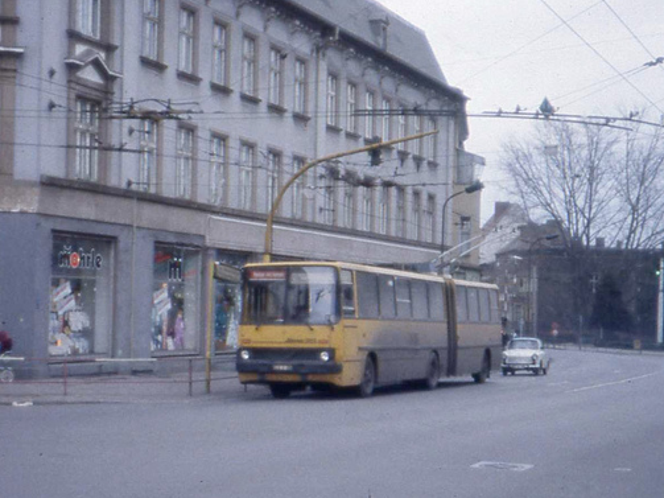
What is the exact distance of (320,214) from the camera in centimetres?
4395

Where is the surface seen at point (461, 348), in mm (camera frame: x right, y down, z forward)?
(3686, 2833, 33732)

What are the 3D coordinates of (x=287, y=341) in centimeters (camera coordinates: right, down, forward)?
(-97, 199, 2523)

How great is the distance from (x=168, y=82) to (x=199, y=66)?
196cm

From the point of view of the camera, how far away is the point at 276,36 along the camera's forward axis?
40.2 metres

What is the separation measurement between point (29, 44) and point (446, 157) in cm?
3186

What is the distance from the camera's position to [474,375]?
117ft

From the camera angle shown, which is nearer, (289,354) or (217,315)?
(289,354)

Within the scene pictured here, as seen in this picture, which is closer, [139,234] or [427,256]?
[139,234]

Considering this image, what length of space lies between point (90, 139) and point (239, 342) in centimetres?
821

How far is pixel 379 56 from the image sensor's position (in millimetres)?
47809

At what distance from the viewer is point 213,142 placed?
120 feet

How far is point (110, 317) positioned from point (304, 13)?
14872mm

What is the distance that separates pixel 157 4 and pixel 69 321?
9683mm

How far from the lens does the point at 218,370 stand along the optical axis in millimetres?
36746

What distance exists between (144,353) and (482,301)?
34.8 ft

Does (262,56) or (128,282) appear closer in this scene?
(128,282)

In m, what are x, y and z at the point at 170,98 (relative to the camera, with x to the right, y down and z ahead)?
(-4.68, -4.37, 33.91)

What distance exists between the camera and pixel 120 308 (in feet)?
104

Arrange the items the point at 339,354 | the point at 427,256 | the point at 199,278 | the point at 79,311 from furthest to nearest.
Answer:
the point at 427,256 > the point at 199,278 > the point at 79,311 > the point at 339,354

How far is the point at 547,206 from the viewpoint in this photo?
65.7 m

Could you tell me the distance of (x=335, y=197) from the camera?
4514 centimetres

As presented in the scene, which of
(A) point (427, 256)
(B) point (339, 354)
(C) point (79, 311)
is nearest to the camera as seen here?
(B) point (339, 354)
